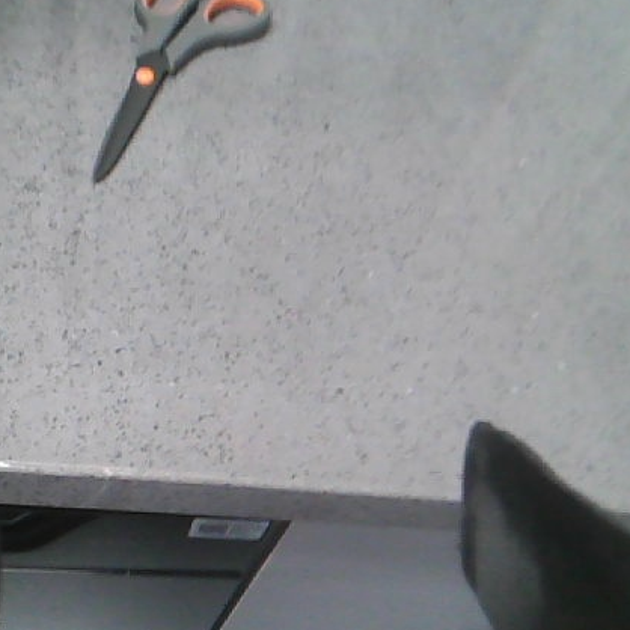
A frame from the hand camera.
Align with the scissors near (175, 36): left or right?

For the scissors near (175, 36), it's left.

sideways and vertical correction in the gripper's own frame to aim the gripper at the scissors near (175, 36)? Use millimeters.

It's 31 mm left and 67 mm up.

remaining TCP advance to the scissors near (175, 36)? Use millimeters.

361 mm ahead.

